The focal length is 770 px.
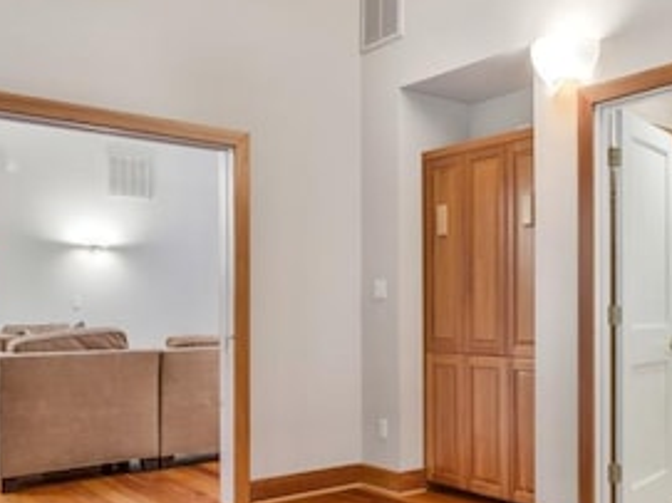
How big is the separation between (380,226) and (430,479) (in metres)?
1.59

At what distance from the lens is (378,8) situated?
4890 millimetres

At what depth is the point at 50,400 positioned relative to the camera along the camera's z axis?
5269 millimetres

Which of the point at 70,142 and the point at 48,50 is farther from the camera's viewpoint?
the point at 70,142

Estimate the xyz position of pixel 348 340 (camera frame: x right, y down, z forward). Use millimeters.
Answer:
(101, 570, 4930)

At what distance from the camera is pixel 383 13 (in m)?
4.84

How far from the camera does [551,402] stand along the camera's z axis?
141 inches

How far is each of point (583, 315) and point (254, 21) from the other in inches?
102

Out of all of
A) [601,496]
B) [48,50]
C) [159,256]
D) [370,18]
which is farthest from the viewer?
[159,256]

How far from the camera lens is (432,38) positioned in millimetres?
4442

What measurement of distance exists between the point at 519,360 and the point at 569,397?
0.61 meters

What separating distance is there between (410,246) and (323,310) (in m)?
0.67

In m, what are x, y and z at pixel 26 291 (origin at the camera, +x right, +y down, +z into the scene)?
(-3.84, 0.55, 10.86)

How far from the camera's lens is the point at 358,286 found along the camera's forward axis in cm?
500

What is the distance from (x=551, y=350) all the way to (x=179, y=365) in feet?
9.72

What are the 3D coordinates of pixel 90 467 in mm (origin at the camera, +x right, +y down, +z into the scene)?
(-1574, 1445, 5442)

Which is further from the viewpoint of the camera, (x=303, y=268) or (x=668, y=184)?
(x=303, y=268)

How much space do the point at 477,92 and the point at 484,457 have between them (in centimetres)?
220

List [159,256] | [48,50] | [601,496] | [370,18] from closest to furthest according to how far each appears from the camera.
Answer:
[601,496] < [48,50] < [370,18] < [159,256]

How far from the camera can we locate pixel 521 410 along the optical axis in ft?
13.3

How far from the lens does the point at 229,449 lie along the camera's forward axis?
14.8 ft

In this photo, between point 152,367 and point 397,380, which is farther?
point 152,367

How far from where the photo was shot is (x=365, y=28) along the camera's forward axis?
5.01 metres
